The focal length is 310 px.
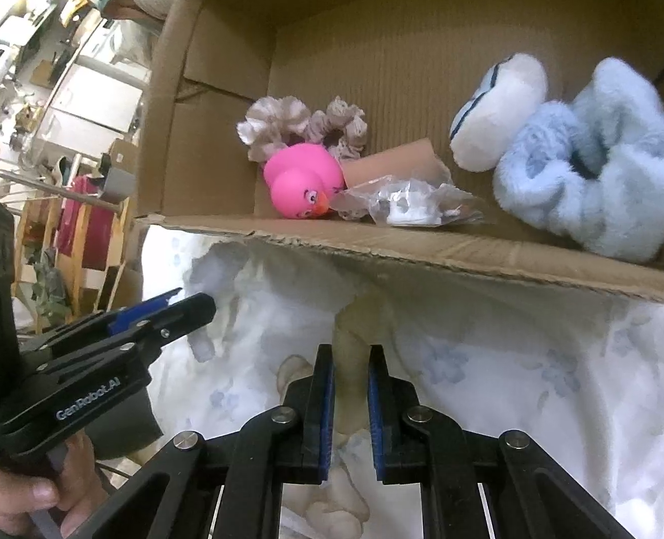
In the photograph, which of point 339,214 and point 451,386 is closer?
point 451,386

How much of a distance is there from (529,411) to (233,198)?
0.229 metres

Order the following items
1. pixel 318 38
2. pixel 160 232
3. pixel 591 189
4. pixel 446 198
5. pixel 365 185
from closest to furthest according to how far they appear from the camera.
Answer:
pixel 591 189 < pixel 446 198 < pixel 365 185 < pixel 318 38 < pixel 160 232

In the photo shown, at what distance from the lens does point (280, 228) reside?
0.359 ft

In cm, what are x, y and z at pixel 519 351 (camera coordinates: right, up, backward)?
(8.5, -3.8, -12.2)

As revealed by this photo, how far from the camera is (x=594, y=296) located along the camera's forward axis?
10.5 centimetres

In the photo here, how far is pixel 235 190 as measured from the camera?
22.1 cm

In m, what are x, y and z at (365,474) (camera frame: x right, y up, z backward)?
(0.017, -0.116, -0.149)

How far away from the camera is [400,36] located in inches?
6.12

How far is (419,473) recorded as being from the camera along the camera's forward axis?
0.203ft

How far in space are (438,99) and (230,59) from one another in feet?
0.508

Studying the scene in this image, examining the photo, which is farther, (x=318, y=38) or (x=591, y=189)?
(x=318, y=38)

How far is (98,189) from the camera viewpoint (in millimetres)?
1444

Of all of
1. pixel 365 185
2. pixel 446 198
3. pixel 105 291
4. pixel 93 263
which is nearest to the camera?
pixel 446 198

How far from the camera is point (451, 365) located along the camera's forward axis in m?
0.138

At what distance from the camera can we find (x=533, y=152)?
10.1 cm

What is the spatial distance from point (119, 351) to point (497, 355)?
167mm

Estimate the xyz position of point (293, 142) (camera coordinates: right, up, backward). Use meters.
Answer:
(-0.026, 0.085, -0.197)

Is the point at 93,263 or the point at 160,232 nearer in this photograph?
the point at 160,232

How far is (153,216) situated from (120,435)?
0.282 metres

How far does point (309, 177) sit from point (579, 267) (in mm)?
129

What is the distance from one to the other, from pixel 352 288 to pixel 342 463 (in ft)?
0.339

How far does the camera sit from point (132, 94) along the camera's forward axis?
1.982 meters
